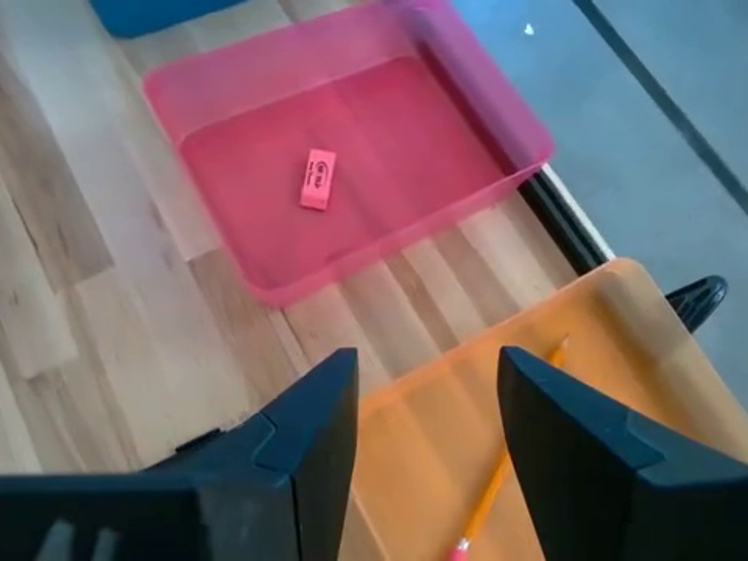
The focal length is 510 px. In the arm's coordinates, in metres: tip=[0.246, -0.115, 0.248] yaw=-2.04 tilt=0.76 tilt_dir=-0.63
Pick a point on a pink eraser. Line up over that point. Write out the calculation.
Pink eraser: at (317, 189)
Spot straight below the gripper: (344, 449)
Gap right in the picture ≈ -0.029 m
Gap up in the picture ≈ 0.197 m
Picture right, in the arm's axes = (cos(yaw), sin(yaw)) = (cos(-2.04), sin(-2.04)) = (-0.452, -0.892)
Picture up, in the arm's axes = (-sin(yaw), cos(yaw)) = (0.892, -0.452)
Move = gap right × picture right + gap up × picture up = -0.029 × (-0.452, -0.892) + 0.197 × (0.892, -0.452) = (0.189, -0.063) m
New position = tip + move = (0.246, -0.115) + (0.189, -0.063) = (0.435, -0.178) m
Length of the move = √(0.189² + (-0.063)²) = 0.199 m
Lined up before the move (within 0.02 m)? 0.199 ≥ 0.02, so no
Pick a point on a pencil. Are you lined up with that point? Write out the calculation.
Pencil: at (482, 505)
Spot straight below the gripper: (344, 449)
Gap right in the picture ≈ 0.097 m
Gap up in the picture ≈ -0.036 m
Picture right, in the arm's axes = (cos(yaw), sin(yaw)) = (cos(-2.04), sin(-2.04)) = (-0.452, -0.892)
Picture up, in the arm's axes = (-sin(yaw), cos(yaw)) = (0.892, -0.452)
Move = gap right × picture right + gap up × picture up = 0.097 × (-0.452, -0.892) + (-0.036) × (0.892, -0.452) = (-0.076, -0.070) m
New position = tip + move = (0.246, -0.115) + (-0.076, -0.070) = (0.170, -0.185) m
Length of the move = √((-0.076)² + (-0.070)²) = 0.103 m
Lined up (within 0.02 m)? 0.103 ≥ 0.02, so no
